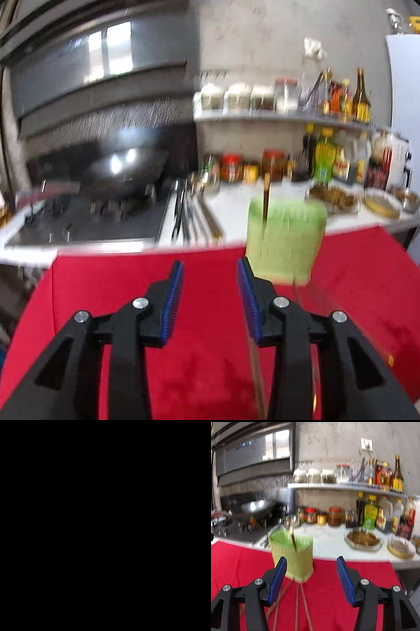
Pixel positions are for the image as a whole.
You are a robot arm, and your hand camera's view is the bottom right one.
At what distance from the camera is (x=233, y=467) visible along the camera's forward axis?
2.437 ft

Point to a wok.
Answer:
[254,507]

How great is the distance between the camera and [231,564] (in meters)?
0.387

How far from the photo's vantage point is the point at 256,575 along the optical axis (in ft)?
1.189

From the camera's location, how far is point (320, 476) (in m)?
0.681

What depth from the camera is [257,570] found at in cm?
38.7

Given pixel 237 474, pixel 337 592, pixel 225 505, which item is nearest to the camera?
pixel 337 592

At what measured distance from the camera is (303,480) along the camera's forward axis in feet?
2.315

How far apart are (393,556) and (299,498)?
0.737 meters

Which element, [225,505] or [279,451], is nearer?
[279,451]

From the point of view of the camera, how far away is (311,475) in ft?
2.205

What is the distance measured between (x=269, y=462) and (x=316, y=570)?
0.806 m

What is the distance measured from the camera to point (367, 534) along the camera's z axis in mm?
626

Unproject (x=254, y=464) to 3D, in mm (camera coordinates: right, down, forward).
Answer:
(-487, -511, 740)

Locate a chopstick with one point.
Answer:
[293, 539]

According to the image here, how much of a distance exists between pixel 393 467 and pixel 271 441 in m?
0.924

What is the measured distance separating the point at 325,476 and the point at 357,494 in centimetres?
26.3

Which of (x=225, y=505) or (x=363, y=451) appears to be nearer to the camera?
(x=363, y=451)

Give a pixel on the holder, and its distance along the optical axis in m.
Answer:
[293,552], 0.317 m

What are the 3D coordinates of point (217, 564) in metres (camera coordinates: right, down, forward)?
(-0.457, 0.177, 0.366)
